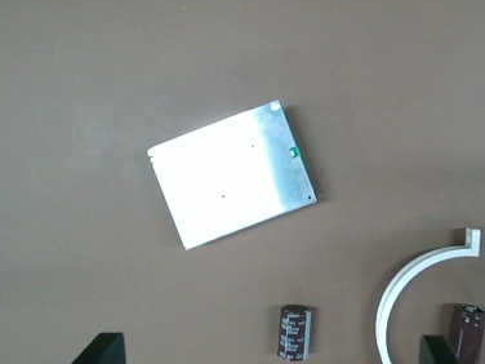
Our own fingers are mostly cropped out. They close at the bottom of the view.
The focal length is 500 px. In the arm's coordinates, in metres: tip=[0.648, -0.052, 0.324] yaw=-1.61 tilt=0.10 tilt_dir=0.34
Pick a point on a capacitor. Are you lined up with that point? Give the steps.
Capacitor: pixel (294, 316)
Spot straight below the gripper: (305, 236)
Error right in the image ≈ -0.011 m
Error up in the image ≈ -0.072 m
Image right, in the arm's axes = (cos(yaw), sin(yaw)) = (cos(-1.61), sin(-1.61)) = (-0.039, -0.999)
Image up, in the arm's axes = (-sin(yaw), cos(yaw)) = (0.999, -0.039)
Move = error right × image right + error up × image up = -0.011 × (-0.039, -0.999) + (-0.072) × (0.999, -0.039) = (-0.071, 0.014) m
Goal = tip + move = (0.648, -0.052) + (-0.071, 0.014) = (0.577, -0.038) m
Length of the move = √((-0.071)² + 0.014²) = 0.072 m
Lined up (within 0.02 m)? 0.072 ≥ 0.02, so no
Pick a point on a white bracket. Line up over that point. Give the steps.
White bracket: pixel (470, 251)
Spot straight below the gripper: (305, 236)
Error right in the image ≈ 0.153 m
Error up in the image ≈ -0.012 m
Image right, in the arm's axes = (cos(yaw), sin(yaw)) = (cos(-1.61), sin(-1.61)) = (-0.039, -0.999)
Image up, in the arm's axes = (-sin(yaw), cos(yaw)) = (0.999, -0.039)
Move = error right × image right + error up × image up = 0.153 × (-0.039, -0.999) + (-0.012) × (0.999, -0.039) = (-0.018, -0.152) m
Goal = tip + move = (0.648, -0.052) + (-0.018, -0.152) = (0.630, -0.204) m
Length of the move = √((-0.018)² + (-0.152)²) = 0.153 m
Lined up already (within 0.02 m)? 0.153 ≥ 0.02, so no
